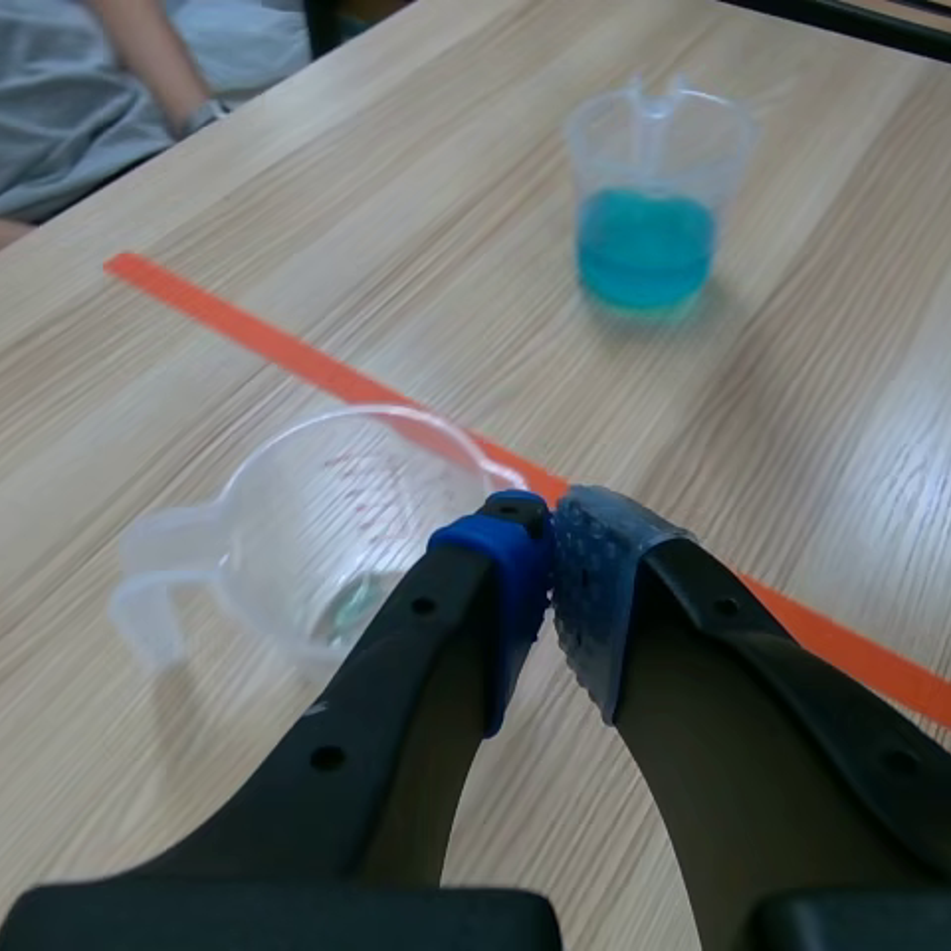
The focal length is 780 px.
- the cup at (662, 159) grip opening (cm): 8
- the cup at (662, 159) size along longest axis (cm): 11
- the cup at (662, 159) camera distance (cm): 44
